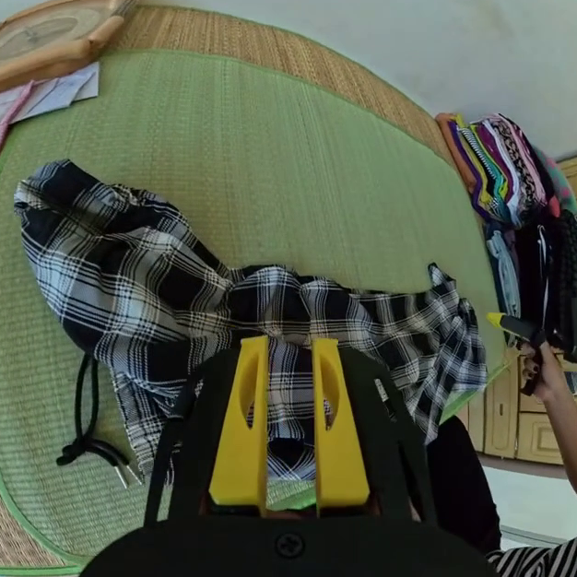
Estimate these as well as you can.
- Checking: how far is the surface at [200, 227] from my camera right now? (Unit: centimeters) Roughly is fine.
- 23 centimeters
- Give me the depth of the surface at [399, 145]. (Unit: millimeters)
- 490 millimeters
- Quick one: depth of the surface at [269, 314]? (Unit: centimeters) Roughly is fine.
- 23 centimeters
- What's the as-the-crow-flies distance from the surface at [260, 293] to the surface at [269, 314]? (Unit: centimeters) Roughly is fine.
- 2 centimeters
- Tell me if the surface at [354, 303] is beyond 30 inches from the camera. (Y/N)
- N
